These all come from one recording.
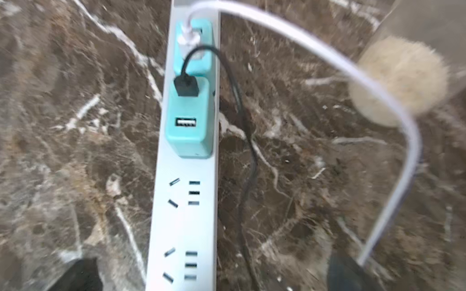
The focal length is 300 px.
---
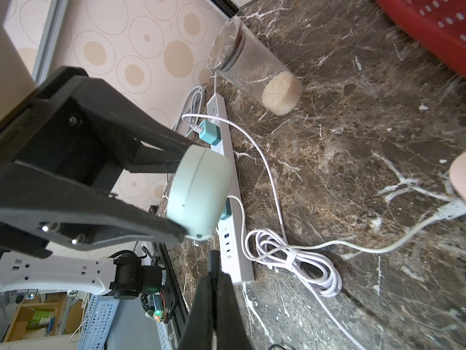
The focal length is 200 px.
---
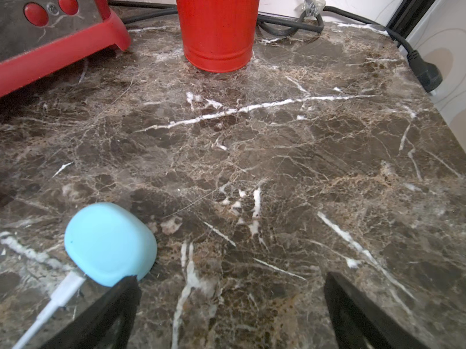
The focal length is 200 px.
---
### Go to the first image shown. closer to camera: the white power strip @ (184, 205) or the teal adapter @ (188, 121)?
the teal adapter

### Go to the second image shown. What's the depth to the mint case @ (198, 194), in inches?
roughly 3.4 in

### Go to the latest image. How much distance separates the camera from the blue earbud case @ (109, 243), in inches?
roughly 4.8 in

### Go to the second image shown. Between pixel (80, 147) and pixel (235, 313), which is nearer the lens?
pixel (235, 313)

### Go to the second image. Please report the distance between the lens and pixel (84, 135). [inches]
roughly 4.5 in

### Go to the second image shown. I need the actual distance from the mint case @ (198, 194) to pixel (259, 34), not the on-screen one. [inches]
roughly 20.8 in

